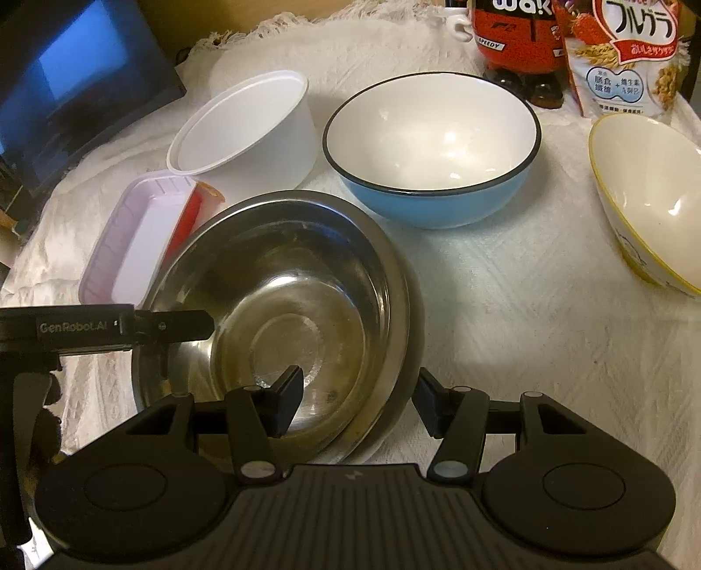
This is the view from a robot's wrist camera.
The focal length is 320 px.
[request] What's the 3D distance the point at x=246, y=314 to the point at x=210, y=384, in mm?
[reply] 45 millimetres
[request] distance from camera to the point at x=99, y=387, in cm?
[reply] 23.8 centimetres
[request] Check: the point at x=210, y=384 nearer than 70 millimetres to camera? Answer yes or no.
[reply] No
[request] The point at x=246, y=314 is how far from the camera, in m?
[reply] 0.181 metres
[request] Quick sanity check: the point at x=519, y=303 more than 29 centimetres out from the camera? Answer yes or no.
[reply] No
